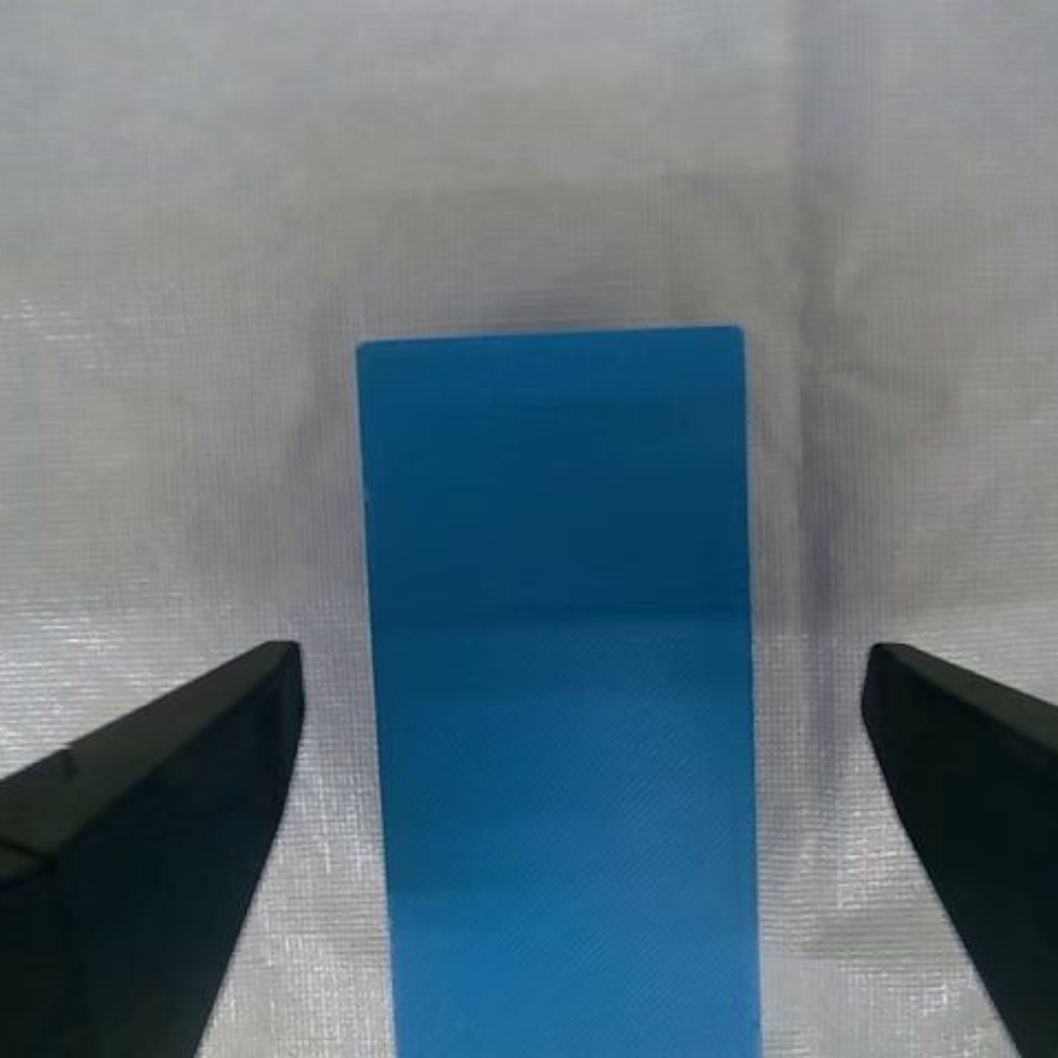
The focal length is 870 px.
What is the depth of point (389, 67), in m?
0.12
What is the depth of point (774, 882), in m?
0.12
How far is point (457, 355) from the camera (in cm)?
8.6
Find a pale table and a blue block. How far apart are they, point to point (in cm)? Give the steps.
Pale table: at (42, 331), depth ≈ 12.2 cm
Blue block: at (558, 684), depth ≈ 8.9 cm
Gap in the image plane ≈ 8.3 cm
Depth gap = 12.2 - 8.9 = 3.3 cm
Straight-line distance = √(gap in the image plane² + depth gap²) = √(8.3² + 3.3²) = 8.9 cm
